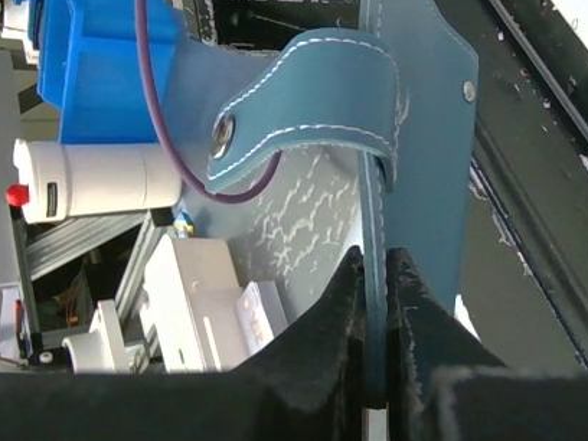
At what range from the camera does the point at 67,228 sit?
260.2cm

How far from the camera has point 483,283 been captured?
34.9 centimetres

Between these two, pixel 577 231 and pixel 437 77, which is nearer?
pixel 437 77

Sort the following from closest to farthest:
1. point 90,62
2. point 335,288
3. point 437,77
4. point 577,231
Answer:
point 335,288 → point 437,77 → point 577,231 → point 90,62

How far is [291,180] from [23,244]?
2.036m

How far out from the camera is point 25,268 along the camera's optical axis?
7.470 feet

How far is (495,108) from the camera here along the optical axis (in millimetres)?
333

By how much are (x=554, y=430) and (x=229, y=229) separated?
0.629 m

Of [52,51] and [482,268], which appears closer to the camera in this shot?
[482,268]

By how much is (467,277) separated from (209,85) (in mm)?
405

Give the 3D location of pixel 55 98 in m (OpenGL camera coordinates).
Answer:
(-0.310, 0.162, -0.863)

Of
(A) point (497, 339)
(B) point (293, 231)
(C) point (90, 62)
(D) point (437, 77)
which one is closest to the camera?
(D) point (437, 77)

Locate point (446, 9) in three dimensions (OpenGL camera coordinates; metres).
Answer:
(0.091, 0.126, -0.357)

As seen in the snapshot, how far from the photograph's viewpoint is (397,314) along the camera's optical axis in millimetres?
99

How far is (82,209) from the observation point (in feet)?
2.343

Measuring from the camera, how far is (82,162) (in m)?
0.704

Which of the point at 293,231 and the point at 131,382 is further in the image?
the point at 293,231

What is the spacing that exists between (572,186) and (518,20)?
0.095m

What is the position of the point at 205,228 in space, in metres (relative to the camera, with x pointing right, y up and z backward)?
(-0.095, -0.008, -0.712)

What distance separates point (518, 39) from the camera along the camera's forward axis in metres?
0.316

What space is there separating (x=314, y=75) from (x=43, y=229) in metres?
2.593

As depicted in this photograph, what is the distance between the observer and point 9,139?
8.226ft

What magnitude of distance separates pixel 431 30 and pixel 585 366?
0.219 meters
